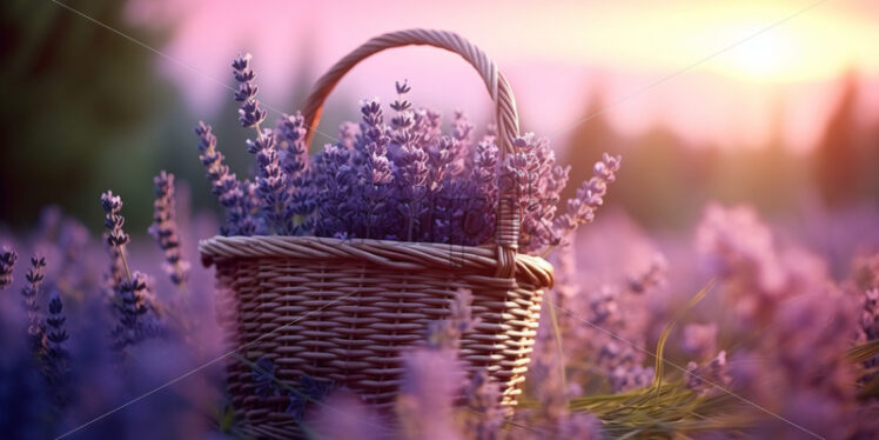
Q: How far from the camera would you say the basket rim is? Reply in plain English.
A: It's roughly 74 cm from the lens.
Q: What is the maximum extent of the lavender bouquet? Reply in plain English.
A: About 32 cm.
Q: Along whichever side is longest, how long is the purple lavender blossom located at 168,228? Reply in plain English.
A: 11 cm or so.
Q: Is the basket handle or is the purple lavender blossom located at 168,228 the farther one from the camera? Reply in plain English.
A: The purple lavender blossom.
Q: the basket handle, width
Reply in plain English.
A: Approximately 19 cm.
